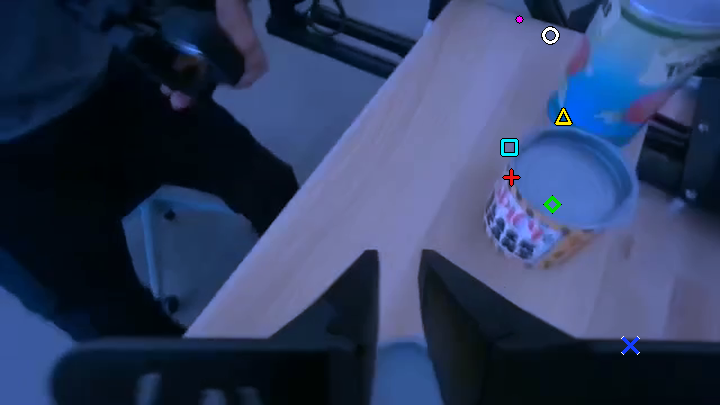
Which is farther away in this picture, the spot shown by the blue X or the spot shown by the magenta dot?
The spot shown by the magenta dot is farther.
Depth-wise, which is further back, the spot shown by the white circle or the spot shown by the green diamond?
The spot shown by the white circle is further.
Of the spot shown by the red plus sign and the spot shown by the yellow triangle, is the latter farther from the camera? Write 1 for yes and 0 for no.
1
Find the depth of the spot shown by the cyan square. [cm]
About 26 cm from the camera.
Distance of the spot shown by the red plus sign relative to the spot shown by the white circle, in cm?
Somewhere around 21 cm.
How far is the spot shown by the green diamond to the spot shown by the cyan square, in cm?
The distance is about 9 cm.
